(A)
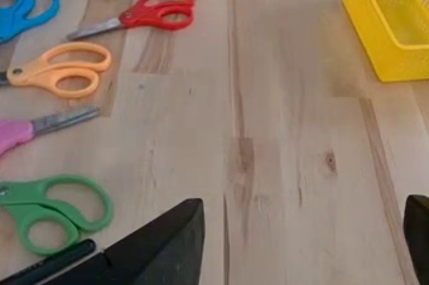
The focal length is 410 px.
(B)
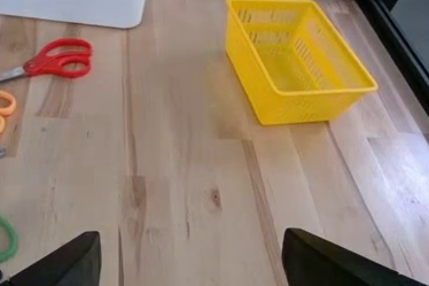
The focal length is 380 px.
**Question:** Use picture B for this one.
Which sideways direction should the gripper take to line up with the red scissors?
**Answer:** Left.

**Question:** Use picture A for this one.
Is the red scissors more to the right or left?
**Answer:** Left.

